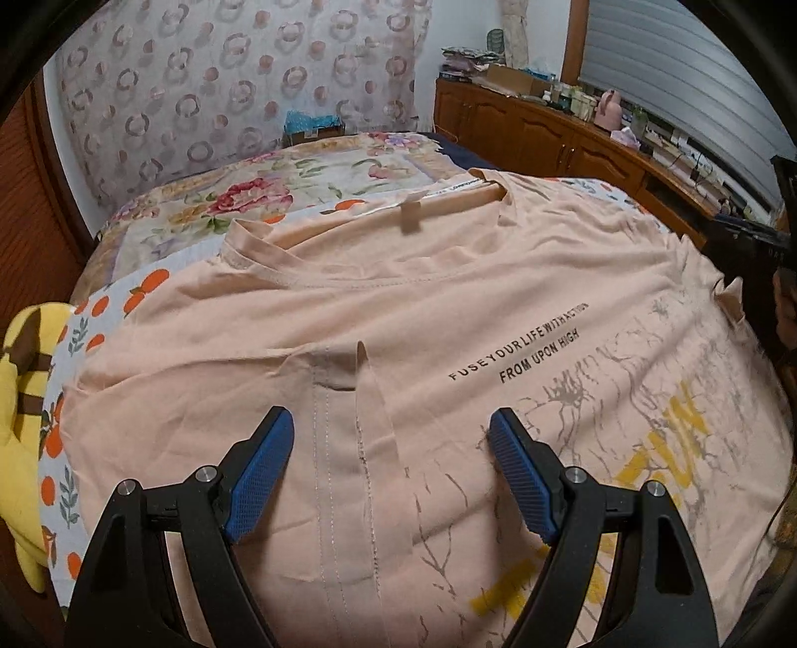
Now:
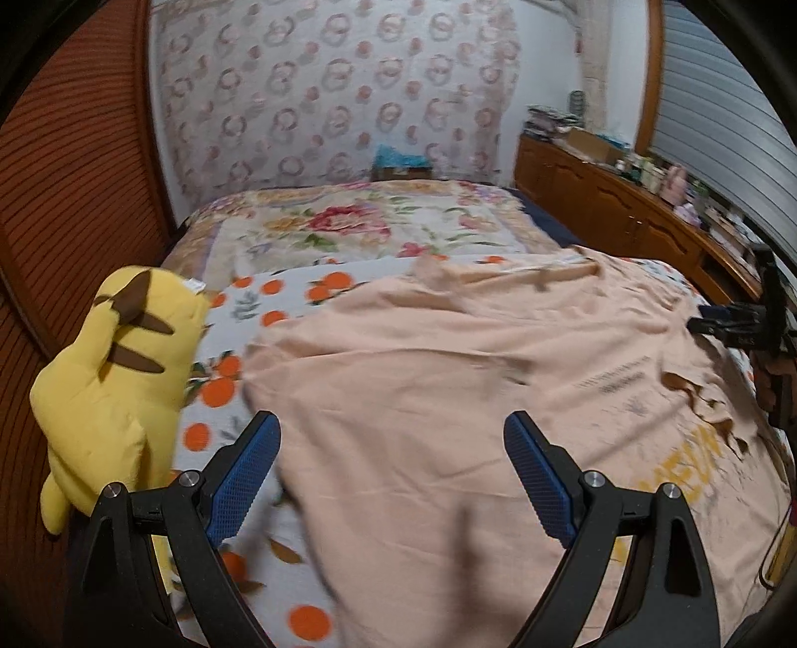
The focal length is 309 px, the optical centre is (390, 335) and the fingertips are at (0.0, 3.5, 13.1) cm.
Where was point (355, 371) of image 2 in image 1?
[132, 404]
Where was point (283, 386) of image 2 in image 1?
[75, 433]
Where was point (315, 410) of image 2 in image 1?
[98, 459]
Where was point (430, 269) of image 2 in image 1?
[237, 240]
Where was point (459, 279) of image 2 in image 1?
[273, 244]
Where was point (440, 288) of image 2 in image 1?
[245, 263]
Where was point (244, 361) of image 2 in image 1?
[62, 404]
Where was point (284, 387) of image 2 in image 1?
[76, 434]
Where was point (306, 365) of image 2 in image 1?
[91, 404]
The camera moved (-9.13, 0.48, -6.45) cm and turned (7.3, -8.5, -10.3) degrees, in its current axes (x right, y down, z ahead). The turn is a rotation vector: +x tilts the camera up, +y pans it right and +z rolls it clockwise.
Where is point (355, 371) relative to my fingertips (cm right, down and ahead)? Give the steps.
Match in image 1: (132, 404)
Lens distortion: too large to triangulate
Depth by eye ≈ 18.5 cm
Right of the camera = (x - centre x) × depth / focal length = (355 - 390) × 18.5 / 309 = -2.1 cm
Down from the camera = (y - centre y) × depth / focal length = (371 - 335) × 18.5 / 309 = 2.2 cm
Offset = (right, down, depth) - fingertips = (-2.1, 2.2, 18.5) - (0.0, 3.5, 13.1) = (-2.1, -1.3, 5.4) cm
Between the fingers? no
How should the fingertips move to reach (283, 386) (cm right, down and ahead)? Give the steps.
Match in image 1: (75, 433)
Lens distortion: too large to triangulate
Depth by eye ≈ 17.3 cm
Right of the camera ≈ -6.4 cm
Down from the camera ≈ 3.0 cm
Offset = (right, down, depth) - fingertips = (-6.4, 3.0, 17.3) - (0.0, 3.5, 13.1) = (-6.4, -0.5, 4.2) cm
Between the fingers? no
